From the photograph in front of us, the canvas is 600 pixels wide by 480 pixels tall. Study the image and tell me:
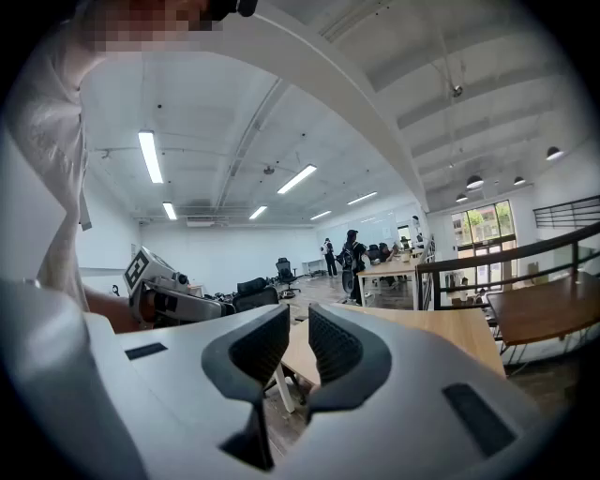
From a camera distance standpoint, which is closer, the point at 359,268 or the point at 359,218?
the point at 359,268

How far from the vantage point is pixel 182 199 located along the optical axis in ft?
11.46

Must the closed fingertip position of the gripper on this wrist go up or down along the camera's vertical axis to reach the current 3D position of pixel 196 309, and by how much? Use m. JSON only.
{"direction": "down", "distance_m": 0.036}

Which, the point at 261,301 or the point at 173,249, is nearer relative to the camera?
the point at 261,301

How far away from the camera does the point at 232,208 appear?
17.211 feet

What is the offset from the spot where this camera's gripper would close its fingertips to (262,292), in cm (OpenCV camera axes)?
(-43.2, 59.7, 144.8)

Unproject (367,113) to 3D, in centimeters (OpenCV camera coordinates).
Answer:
(46.0, -85.7, 73.7)

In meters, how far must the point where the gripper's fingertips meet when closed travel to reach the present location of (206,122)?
2.81

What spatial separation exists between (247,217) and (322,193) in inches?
134.08

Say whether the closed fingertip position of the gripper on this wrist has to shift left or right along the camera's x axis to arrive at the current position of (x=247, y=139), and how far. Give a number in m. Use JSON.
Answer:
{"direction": "left", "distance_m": 0.951}

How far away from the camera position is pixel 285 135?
2522 millimetres

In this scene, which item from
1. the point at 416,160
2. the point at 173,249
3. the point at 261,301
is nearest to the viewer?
the point at 261,301

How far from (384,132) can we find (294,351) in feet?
5.62

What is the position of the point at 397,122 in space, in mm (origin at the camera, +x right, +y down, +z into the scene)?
(2180, -2582, 2252)

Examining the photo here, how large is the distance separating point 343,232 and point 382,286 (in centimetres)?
328.0

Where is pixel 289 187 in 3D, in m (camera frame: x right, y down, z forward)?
(-0.259, -1.147, 3.097)

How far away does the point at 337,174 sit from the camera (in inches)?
175.47

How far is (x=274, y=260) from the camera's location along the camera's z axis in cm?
635.4

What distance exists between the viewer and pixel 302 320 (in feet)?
4.23

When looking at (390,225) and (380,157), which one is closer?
(380,157)

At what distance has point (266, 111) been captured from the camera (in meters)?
1.72

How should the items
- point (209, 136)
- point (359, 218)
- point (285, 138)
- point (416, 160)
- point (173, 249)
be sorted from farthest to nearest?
1. point (359, 218)
2. point (173, 249)
3. point (416, 160)
4. point (285, 138)
5. point (209, 136)

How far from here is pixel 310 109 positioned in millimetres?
1978

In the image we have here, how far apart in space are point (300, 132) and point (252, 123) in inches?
43.89

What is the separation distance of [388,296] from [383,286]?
78.3 centimetres

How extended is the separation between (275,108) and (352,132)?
74.84 inches

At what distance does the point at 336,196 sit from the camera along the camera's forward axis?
6351 millimetres
